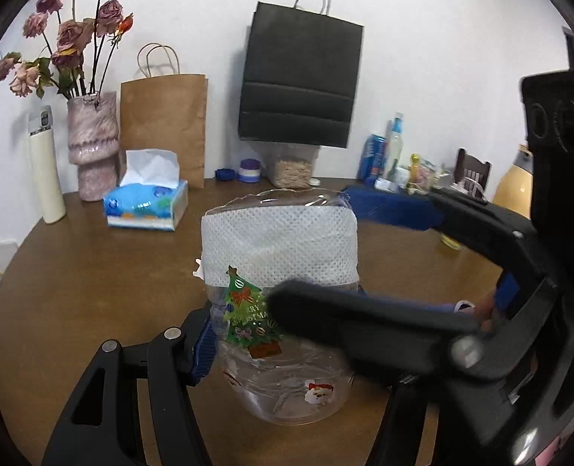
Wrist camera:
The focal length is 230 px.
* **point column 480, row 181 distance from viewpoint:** 93.6 centimetres
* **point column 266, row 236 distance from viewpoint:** 7.0 centimetres
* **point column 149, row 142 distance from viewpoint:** 41.6 centimetres
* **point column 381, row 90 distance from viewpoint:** 59.8 centimetres
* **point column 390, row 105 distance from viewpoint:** 63.8 centimetres
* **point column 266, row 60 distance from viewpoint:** 36.6 centimetres
